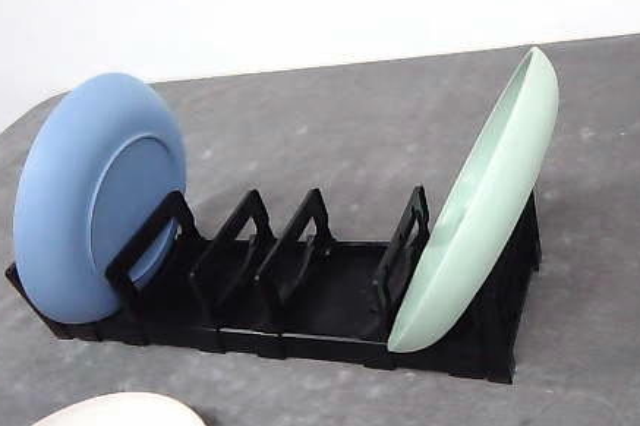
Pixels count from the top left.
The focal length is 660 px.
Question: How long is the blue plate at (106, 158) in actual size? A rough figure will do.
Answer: About 7 inches

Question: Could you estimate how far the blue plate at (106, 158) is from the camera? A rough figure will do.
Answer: About 18 inches

